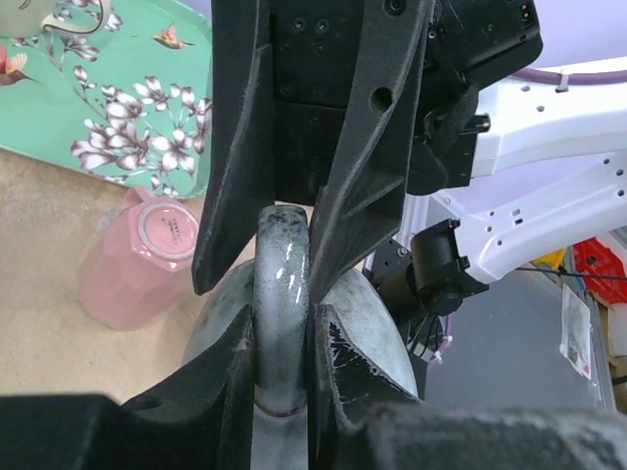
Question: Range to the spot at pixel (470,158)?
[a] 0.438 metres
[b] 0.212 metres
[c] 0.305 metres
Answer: c

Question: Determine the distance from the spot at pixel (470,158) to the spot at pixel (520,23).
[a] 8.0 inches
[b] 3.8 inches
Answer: b

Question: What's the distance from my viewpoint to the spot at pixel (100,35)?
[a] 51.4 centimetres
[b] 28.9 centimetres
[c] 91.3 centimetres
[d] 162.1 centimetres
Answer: a

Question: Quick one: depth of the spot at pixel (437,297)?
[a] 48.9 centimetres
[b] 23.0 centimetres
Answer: a

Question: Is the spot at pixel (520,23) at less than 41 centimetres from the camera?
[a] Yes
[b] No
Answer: a

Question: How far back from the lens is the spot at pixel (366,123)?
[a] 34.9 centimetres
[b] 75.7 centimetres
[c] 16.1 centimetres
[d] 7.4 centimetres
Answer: c

